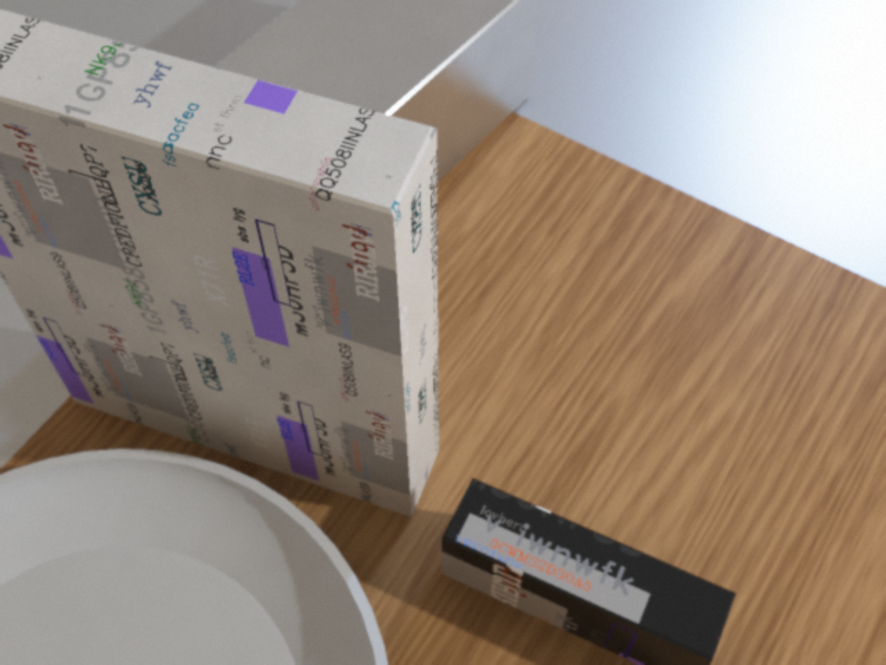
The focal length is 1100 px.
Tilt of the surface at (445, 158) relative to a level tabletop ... 90 deg
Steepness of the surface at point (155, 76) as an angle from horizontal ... 0 deg
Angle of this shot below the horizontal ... 58 deg
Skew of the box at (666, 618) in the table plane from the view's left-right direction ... 26 deg
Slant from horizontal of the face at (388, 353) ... 90 deg
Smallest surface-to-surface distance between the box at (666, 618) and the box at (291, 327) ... 1.6 centimetres
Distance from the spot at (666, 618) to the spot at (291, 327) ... 12.4 centimetres
